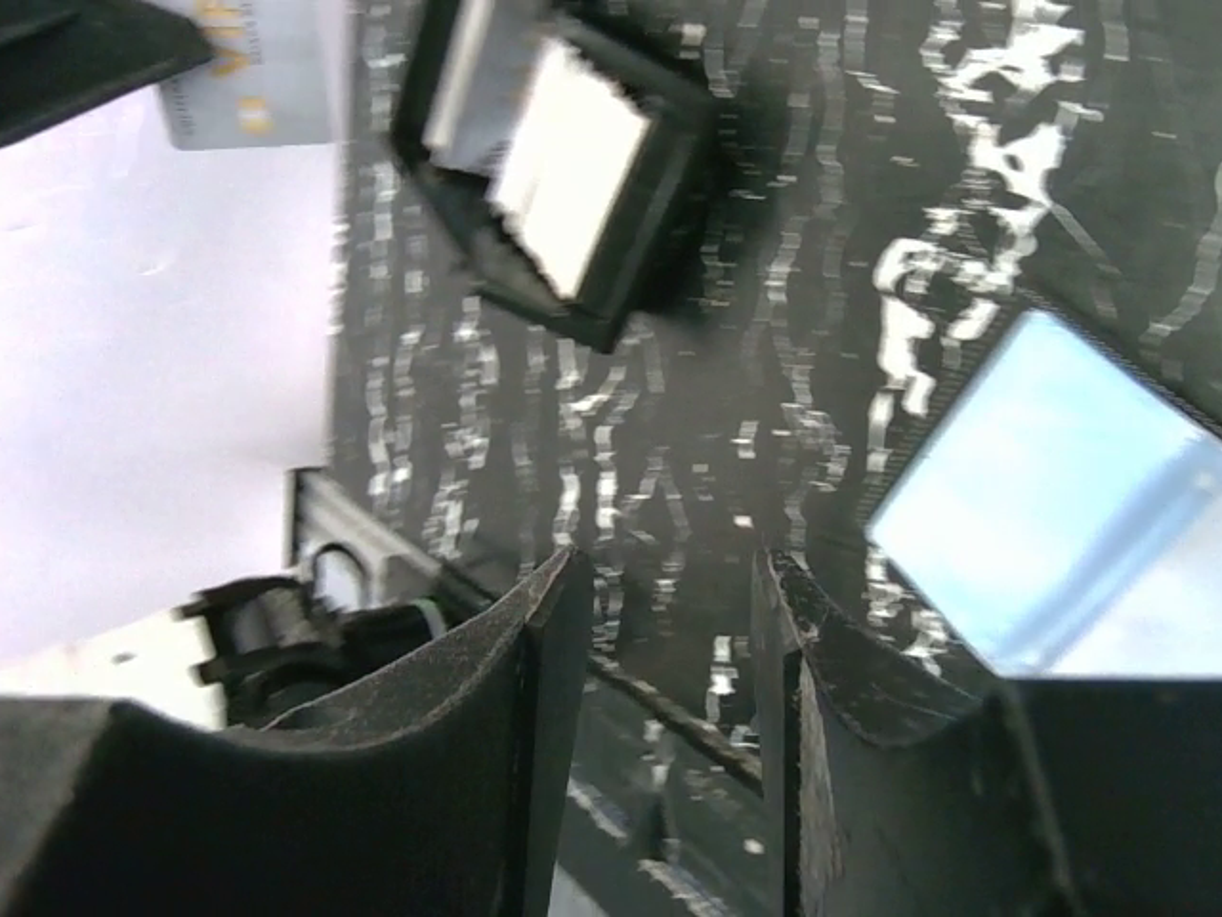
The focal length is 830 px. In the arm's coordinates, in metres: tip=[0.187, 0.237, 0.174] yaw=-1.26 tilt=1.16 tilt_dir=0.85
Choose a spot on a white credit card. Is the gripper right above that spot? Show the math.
White credit card: pixel (251, 100)
Spot straight below the gripper: (1056, 533)
Offset right in the picture ≈ -0.194 m
Offset up in the picture ≈ 0.149 m
Picture right, in the arm's axes = (cos(yaw), sin(yaw)) = (cos(-1.26), sin(-1.26)) = (0.306, -0.952)
Picture up, in the arm's axes = (-sin(yaw), cos(yaw)) = (0.952, 0.306)
Move = offset right * picture right + offset up * picture up = -0.194 * (0.306, -0.952) + 0.149 * (0.952, 0.306) = (0.082, 0.230) m
Goal = tip + move = (0.187, 0.237) + (0.082, 0.230) = (0.269, 0.467) m
Distance to move = sqrt(0.082^2 + 0.230^2) = 0.244 m
Lined up (within 0.02 m)? 0.244 >= 0.02, so no
